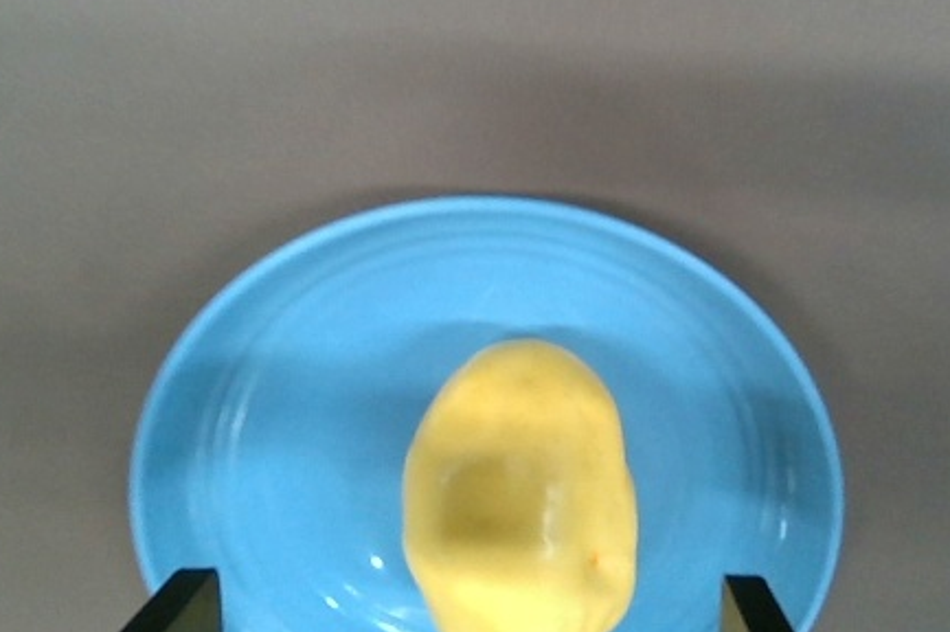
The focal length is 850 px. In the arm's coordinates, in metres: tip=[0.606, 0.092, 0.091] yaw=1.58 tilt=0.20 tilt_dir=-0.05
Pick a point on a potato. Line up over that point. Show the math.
Potato: pixel (518, 505)
Spot straight below the gripper: (488, 491)
Gap right in the picture ≈ 0.007 m
Gap up in the picture ≈ -0.004 m
Picture right, in the arm's axes = (cos(yaw), sin(yaw)) = (cos(1.58), sin(1.58)) = (-0.009, 1.000)
Picture up, in the arm's axes = (-sin(yaw), cos(yaw)) = (-1.000, -0.009)
Move = gap right * picture right + gap up * picture up = 0.007 * (-0.009, 1.000) + (-0.004) * (-1.000, -0.009) = (0.004, 0.007) m
Target = tip + move = (0.606, 0.092) + (0.004, 0.007) = (0.610, 0.099) m
Length of the move = sqrt(0.004^2 + 0.007^2) = 0.008 m
Lined up before moving (within 0.02 m)? 0.008 < 0.02, so yes
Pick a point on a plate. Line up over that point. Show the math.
Plate: pixel (242, 457)
Spot straight below the gripper: (488, 491)
Gap right in the picture ≈ -0.074 m
Gap up in the picture ≈ -0.016 m (measured in the arm's xy plane; from this camera angle, the point appears above the landing spot)
Picture right, in the arm's axes = (cos(yaw), sin(yaw)) = (cos(1.58), sin(1.58)) = (-0.009, 1.000)
Picture up, in the arm's axes = (-sin(yaw), cos(yaw)) = (-1.000, -0.009)
Move = gap right * picture right + gap up * picture up = -0.074 * (-0.009, 1.000) + (-0.016) * (-1.000, -0.009) = (0.017, -0.074) m
Target = tip + move = (0.606, 0.092) + (0.017, -0.074) = (0.623, 0.018) m
Length of the move = sqrt(0.017^2 + (-0.074)^2) = 0.076 m
Lined up before moving (within 0.02 m)? 0.076 >= 0.02, so no
